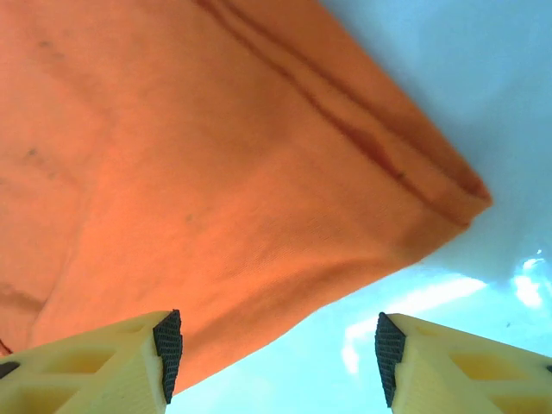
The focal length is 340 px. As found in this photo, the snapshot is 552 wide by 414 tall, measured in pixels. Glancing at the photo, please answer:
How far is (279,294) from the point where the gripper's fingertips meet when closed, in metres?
0.04

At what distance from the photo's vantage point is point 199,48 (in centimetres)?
11.3

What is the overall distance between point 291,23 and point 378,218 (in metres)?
0.06

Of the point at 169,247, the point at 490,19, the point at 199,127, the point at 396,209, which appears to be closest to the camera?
the point at 490,19

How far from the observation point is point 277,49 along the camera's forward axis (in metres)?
0.10

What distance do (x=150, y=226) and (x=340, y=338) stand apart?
99 millimetres

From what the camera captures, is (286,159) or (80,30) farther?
(80,30)

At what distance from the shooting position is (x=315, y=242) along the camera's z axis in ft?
0.40

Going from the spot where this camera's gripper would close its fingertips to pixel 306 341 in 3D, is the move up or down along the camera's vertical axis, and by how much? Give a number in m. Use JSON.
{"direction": "down", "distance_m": 0.024}

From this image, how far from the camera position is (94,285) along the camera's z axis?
0.21 meters

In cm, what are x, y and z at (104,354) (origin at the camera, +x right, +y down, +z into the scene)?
(-3.6, 3.1, 7.1)

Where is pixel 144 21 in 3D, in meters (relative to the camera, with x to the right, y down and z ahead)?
(-0.046, -0.066, 0.119)

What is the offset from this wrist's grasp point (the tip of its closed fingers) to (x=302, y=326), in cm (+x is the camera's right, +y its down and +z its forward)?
(1.0, 1.6, 4.7)

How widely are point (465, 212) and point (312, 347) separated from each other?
0.08 meters

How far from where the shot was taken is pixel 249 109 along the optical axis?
0.371 ft

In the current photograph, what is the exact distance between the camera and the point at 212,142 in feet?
0.41

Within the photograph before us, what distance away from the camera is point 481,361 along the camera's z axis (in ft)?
0.23

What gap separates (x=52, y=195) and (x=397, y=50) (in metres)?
0.19

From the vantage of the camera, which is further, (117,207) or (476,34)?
(117,207)

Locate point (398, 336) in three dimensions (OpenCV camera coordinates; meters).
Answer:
(0.029, 0.030, 0.079)

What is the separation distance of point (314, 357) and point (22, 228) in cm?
20.5

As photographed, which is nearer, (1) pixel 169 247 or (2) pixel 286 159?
(2) pixel 286 159

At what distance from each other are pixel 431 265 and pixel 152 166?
115mm

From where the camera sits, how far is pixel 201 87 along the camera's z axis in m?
0.12

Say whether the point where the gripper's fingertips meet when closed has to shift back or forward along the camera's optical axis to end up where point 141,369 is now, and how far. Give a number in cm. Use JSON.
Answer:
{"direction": "back", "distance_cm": 2.5}

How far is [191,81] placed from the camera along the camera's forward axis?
0.392 ft

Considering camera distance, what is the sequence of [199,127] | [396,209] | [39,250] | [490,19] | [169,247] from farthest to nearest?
1. [39,250]
2. [169,247]
3. [199,127]
4. [396,209]
5. [490,19]
